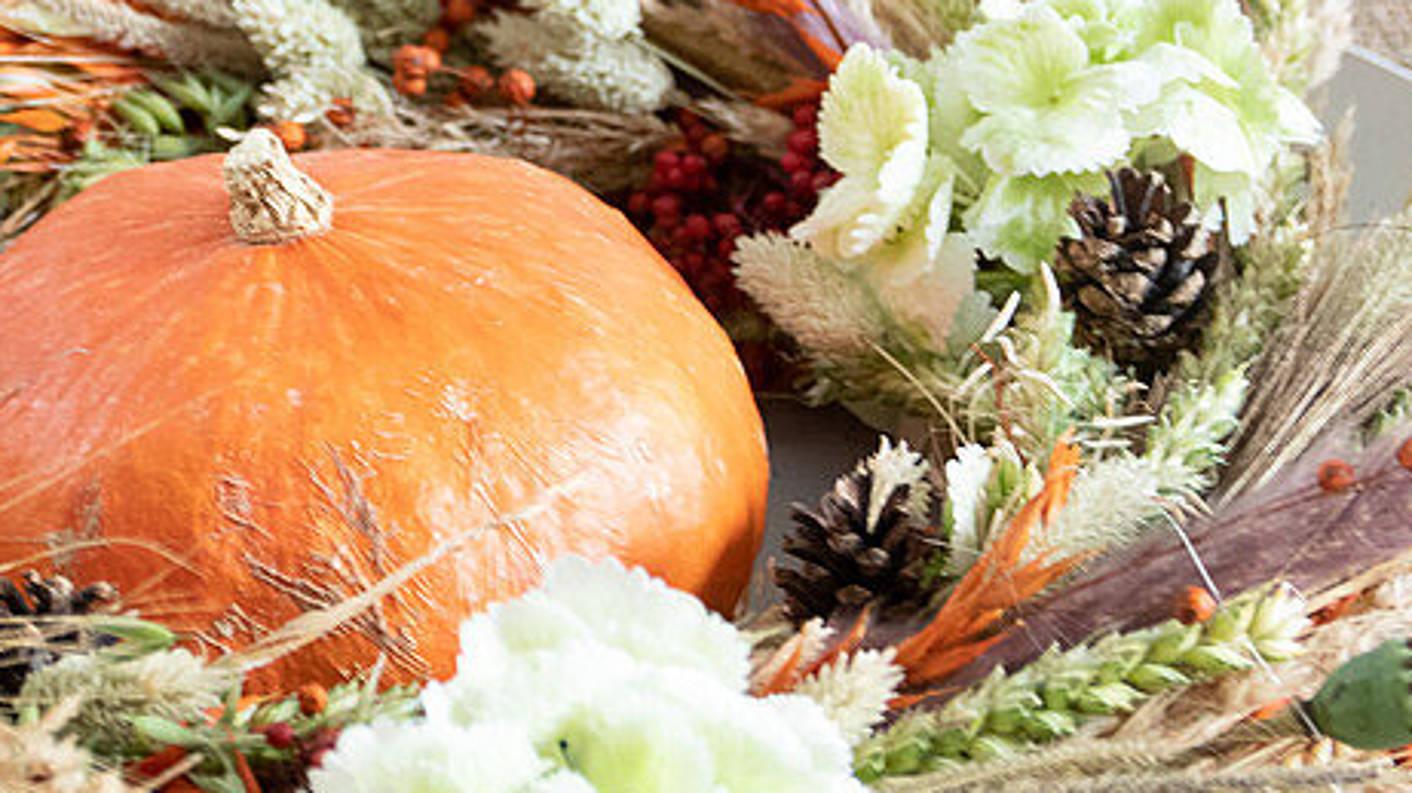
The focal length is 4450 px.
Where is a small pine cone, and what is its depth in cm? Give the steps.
Location: (1140, 270)
Edge pixels: (1140, 172), (1140, 372)
Size in pixels = 372 − 172 = 200 px
Real size ≈ 4.1 cm
Distance = focal length × real size ÷ size in pixels = 4450 × 4.1 ÷ 200 = 91.2 cm
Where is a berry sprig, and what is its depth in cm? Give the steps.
Location: (724, 197)
Edge pixels: (663, 252), (816, 117)
Size in pixels = √((816 − 663)² + (252 − 117)²) = 204 px
Real size ≈ 4.7 cm
Distance = focal length × real size ÷ size in pixels = 4450 × 4.7 ÷ 204 = 102.5 cm
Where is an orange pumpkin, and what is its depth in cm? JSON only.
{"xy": [338, 402], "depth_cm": 85.7}
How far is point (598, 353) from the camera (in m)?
0.882
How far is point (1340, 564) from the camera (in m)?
0.838
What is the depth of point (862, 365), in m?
0.954
